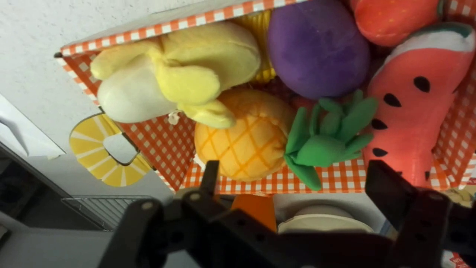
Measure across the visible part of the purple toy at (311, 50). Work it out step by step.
True size ≈ 6.8 cm
Opposite edges: (270, 60), (365, 39)
Size in pixels = √((365 − 270)² + (60 − 39)²) = 97 px
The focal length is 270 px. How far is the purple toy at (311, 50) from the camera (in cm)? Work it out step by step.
Distance from the camera = focal length × true size / size in pixels = 270 × 6.8 / 97 = 18.9 cm
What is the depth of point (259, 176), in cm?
22.1
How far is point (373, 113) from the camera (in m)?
0.181
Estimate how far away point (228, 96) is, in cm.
22.2
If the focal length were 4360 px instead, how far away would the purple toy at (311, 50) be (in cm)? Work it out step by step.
Distance from the camera = focal length × true size / size in pixels = 4360 × 6.8 / 97 = 305.6 cm
